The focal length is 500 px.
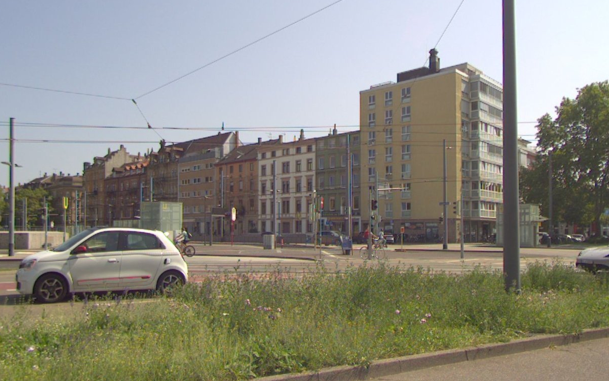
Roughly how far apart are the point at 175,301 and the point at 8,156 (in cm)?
2338

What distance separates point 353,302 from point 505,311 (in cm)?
205

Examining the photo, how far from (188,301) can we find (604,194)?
227ft

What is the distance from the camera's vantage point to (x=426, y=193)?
71.6 meters

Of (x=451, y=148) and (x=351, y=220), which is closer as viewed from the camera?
(x=451, y=148)

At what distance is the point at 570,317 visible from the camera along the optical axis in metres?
7.00

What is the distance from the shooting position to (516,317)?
6.93m

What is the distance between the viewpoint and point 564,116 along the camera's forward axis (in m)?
67.5

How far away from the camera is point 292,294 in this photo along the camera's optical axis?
702 centimetres

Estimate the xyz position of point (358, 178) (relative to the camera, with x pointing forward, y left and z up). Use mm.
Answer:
(79128, -8447, 1682)

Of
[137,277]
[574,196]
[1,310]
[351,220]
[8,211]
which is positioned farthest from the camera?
[351,220]

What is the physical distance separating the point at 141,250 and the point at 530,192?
2516 inches

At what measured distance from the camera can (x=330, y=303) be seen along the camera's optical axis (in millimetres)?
6678

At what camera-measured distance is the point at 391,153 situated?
248 ft

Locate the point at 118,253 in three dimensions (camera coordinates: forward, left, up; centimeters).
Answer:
(1037, 400, -128)

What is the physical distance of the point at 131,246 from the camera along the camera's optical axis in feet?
35.3

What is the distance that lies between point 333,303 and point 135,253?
5.71 metres

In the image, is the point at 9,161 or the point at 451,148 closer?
the point at 9,161

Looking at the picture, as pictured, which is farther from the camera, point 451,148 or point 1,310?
point 451,148

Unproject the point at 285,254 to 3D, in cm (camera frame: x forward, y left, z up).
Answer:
(2763, 110, -344)

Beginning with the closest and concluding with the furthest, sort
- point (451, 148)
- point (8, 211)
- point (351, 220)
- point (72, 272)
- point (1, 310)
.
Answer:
1. point (1, 310)
2. point (72, 272)
3. point (8, 211)
4. point (451, 148)
5. point (351, 220)

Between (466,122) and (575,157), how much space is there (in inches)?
567

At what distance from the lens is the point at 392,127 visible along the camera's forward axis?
75730 millimetres
